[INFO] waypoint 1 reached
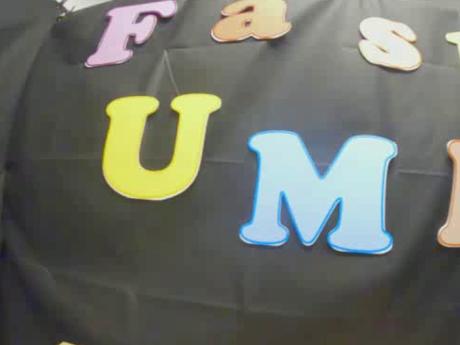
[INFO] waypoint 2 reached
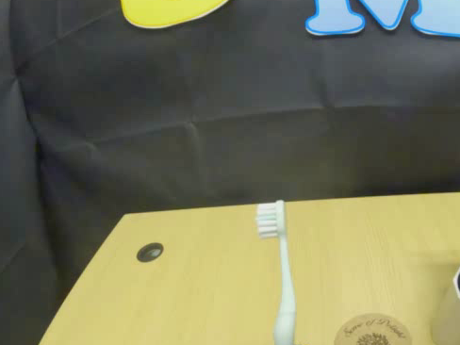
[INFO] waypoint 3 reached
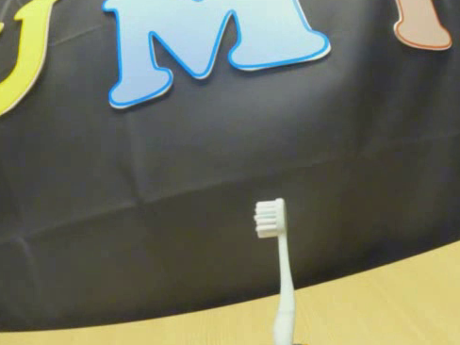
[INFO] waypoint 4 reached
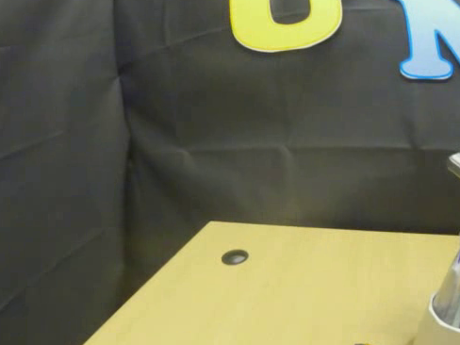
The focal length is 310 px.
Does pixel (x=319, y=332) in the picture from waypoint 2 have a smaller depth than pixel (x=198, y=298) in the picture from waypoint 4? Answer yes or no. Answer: yes
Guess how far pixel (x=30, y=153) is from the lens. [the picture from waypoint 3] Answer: 533 mm
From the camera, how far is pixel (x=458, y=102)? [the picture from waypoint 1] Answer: 656 mm
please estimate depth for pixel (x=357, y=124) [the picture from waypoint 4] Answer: 683 mm
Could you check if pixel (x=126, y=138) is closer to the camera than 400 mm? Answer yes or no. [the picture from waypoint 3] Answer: no
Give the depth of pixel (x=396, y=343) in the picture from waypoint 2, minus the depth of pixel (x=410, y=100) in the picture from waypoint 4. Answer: -318 mm
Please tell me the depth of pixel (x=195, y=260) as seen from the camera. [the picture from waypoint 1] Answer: 729 mm
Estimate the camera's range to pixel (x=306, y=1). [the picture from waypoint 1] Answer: 747 mm
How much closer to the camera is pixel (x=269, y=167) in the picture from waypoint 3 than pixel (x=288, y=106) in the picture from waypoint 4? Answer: 222 mm
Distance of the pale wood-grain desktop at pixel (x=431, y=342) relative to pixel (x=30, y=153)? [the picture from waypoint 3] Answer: 782 mm
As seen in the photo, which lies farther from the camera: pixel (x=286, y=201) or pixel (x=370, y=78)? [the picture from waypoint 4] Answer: pixel (x=286, y=201)
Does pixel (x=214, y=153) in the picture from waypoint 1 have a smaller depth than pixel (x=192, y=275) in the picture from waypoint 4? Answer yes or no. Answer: no
